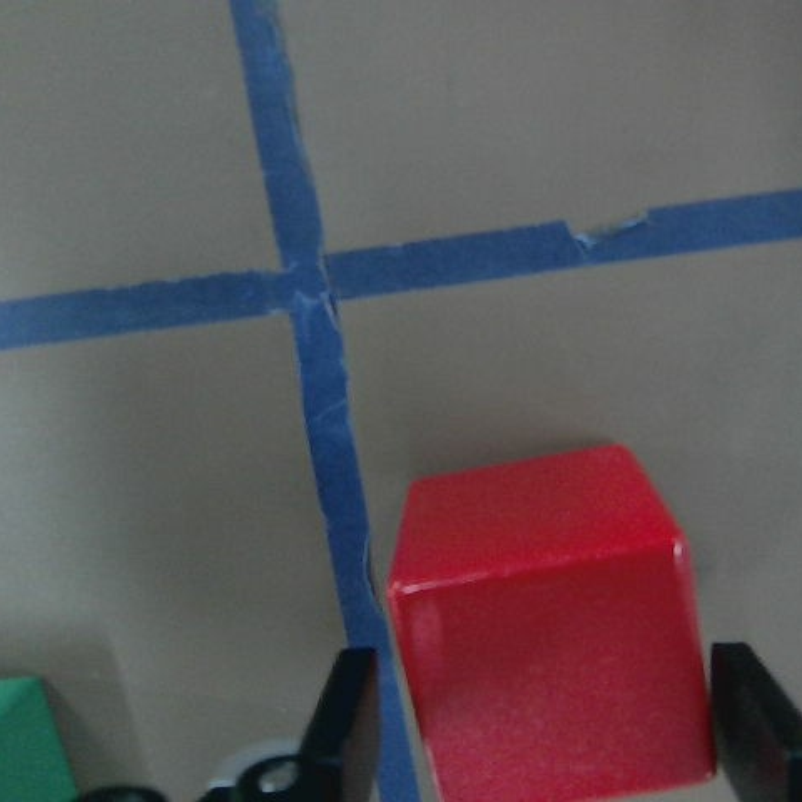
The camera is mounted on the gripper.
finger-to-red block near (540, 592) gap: 45 mm
